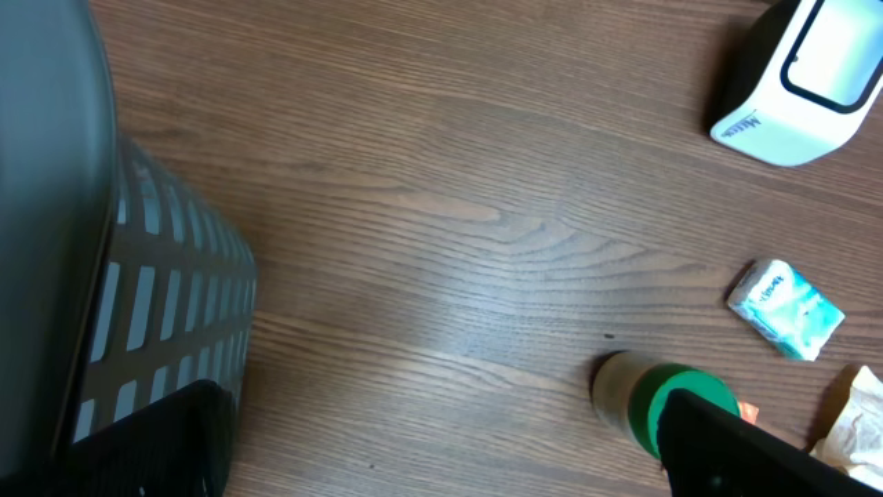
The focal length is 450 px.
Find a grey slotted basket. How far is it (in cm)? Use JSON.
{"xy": [175, 291], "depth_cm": 17.4}
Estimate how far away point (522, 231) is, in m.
0.373
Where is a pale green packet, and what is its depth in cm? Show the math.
Location: (774, 298)
Opposite edges: (747, 275), (824, 342)
Apparent size = sqrt((824 - 747)**2 + (342 - 275)**2) = 102 px
Physical size ~ 7.9 cm
Depth = focal length * physical size / apparent size = 450 * 7.9 / 102 = 34.9 cm
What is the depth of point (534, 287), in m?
0.370
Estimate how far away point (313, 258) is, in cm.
35.3
